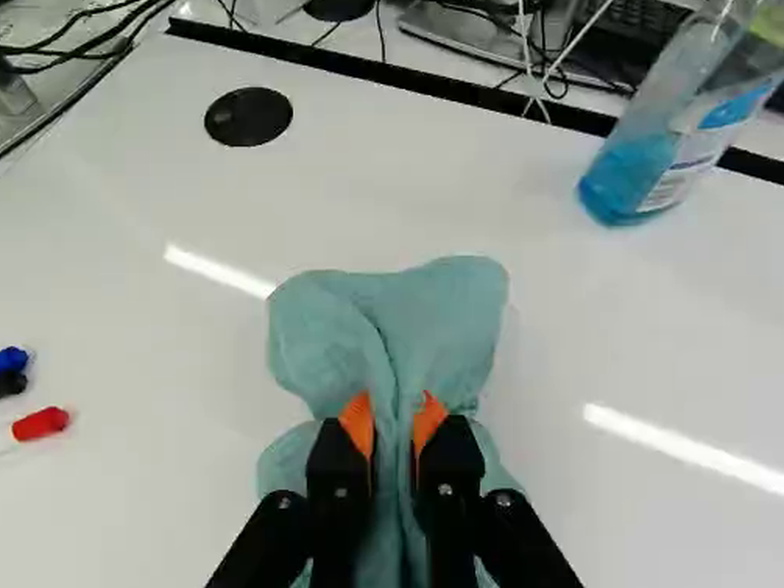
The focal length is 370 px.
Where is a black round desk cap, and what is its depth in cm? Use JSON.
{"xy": [346, 0], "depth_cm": 45.2}
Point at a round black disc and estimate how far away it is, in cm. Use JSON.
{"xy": [253, 116], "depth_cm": 37.9}
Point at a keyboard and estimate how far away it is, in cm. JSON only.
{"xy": [636, 22], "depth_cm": 38.4}
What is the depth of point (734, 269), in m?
0.307
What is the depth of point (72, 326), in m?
0.286
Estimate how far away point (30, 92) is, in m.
0.445
